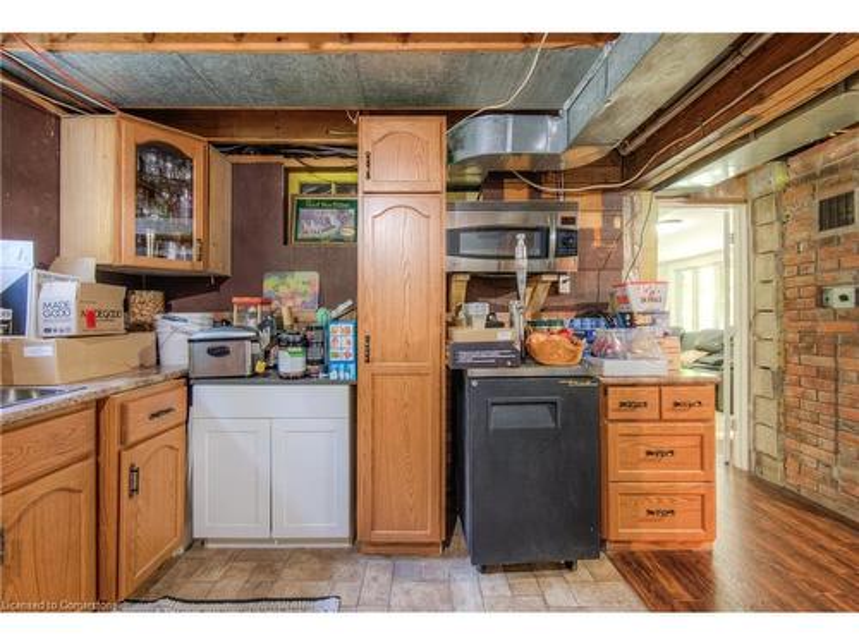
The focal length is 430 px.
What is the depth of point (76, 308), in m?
1.820
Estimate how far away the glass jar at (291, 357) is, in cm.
217.0
